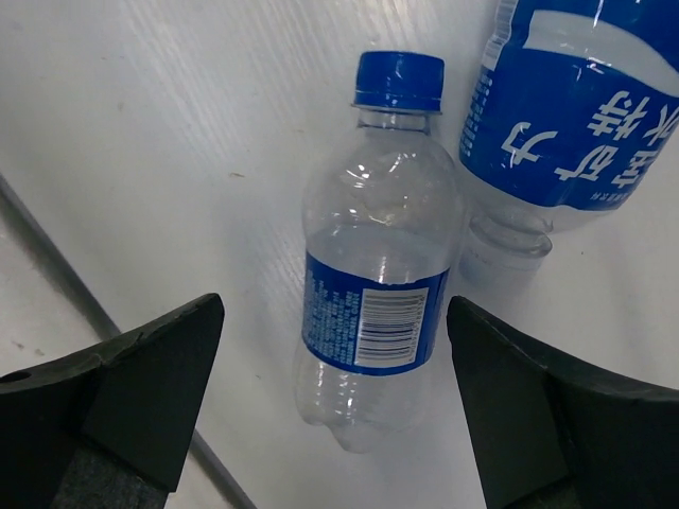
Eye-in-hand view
**what is distance between the bottle at pixel (x=383, y=211) and the label at pixel (x=366, y=326)
[centimeters]**
4.1

**With the gripper opened to 9.3 centimeters, will the bottle at pixel (x=383, y=211) fit between the fingers?**
yes

**how long the bottle at pixel (x=383, y=211) is (centimeters)?**
15.4

